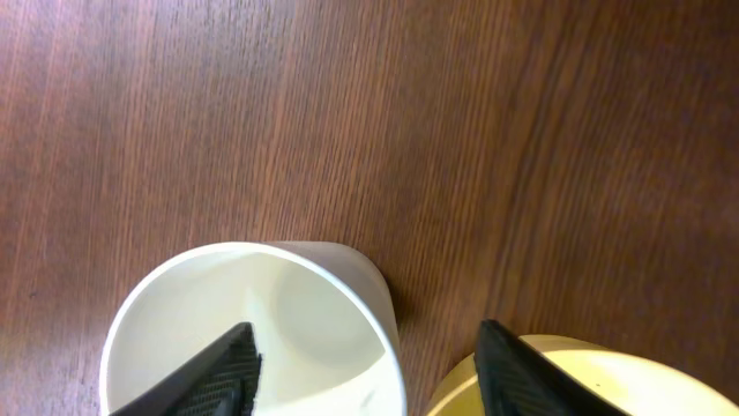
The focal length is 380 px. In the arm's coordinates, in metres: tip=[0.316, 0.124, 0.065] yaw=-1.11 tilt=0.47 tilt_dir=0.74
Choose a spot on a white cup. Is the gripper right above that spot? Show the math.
White cup: at (301, 288)
Spot straight below the gripper: (390, 282)
Offset right in the image: about -0.041 m
Offset up in the image: about -0.004 m
Image right, in the arm's axes = (cos(yaw), sin(yaw)) = (cos(-1.11), sin(-1.11)) = (0.445, -0.896)
Image up, in the arm's axes = (-sin(yaw), cos(yaw)) = (0.896, 0.445)
Move = offset right * image right + offset up * image up = -0.041 * (0.445, -0.896) + (-0.004) * (0.896, 0.445) = (-0.022, 0.035) m
Target = tip + move = (0.316, 0.124) + (-0.022, 0.035) = (0.294, 0.159) m
Distance to move = sqrt((-0.022)^2 + 0.035^2) = 0.041 m
Lined up (within 0.02 m)? 0.041 >= 0.02, so no
